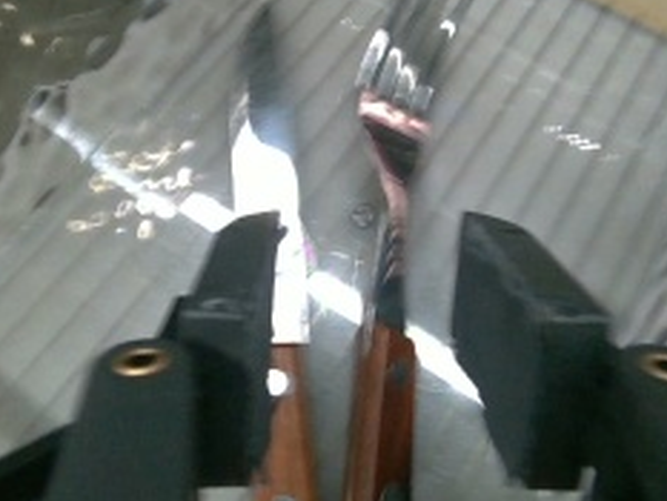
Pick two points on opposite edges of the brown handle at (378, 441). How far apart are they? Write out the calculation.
Actual size ≈ 1.4 cm
Edge pixels: (351, 440), (411, 443)
Size in pixels = √((411 - 351)² + (443 - 440)²) = 60 px
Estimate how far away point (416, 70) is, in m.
0.195
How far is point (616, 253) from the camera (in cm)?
17.2
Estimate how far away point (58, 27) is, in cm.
13.9
